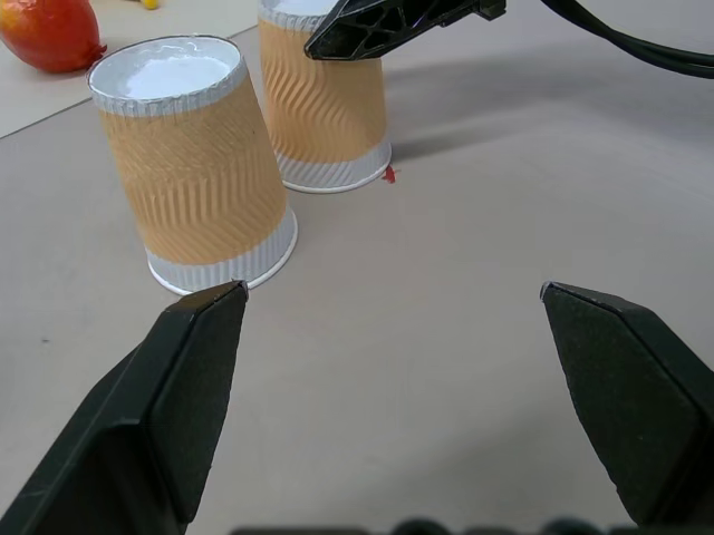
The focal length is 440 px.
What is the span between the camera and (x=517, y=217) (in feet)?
0.73

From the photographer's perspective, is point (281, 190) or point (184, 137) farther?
point (281, 190)

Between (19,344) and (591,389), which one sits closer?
(591,389)

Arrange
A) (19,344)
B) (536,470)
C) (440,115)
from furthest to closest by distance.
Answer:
(440,115), (19,344), (536,470)

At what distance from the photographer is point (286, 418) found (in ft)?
0.50

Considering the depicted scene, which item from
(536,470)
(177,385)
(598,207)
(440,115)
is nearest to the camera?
(177,385)

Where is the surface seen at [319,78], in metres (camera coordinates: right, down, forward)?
(-0.018, -0.086, 0.198)

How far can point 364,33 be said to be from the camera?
7.30 inches

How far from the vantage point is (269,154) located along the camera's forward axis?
0.615 ft

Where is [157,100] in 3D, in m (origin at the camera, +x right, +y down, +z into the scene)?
(-0.065, -0.055, 0.142)

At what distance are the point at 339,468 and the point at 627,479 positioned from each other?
8.9cm

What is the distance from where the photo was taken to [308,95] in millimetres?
204

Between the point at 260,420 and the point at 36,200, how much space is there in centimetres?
19.0

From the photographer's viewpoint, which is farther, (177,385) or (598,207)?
(598,207)

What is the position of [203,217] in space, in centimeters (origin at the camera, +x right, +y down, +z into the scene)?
(-6.0, -2.0, 17.2)

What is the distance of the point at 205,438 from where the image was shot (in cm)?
7.5

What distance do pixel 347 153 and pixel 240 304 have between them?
148 mm

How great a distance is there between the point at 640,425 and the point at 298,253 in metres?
0.16

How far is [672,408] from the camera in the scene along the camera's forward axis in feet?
0.21

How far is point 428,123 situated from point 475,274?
0.426 ft

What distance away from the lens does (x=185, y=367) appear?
0.220 ft

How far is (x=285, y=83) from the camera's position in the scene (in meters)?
0.20

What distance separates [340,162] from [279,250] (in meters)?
0.06
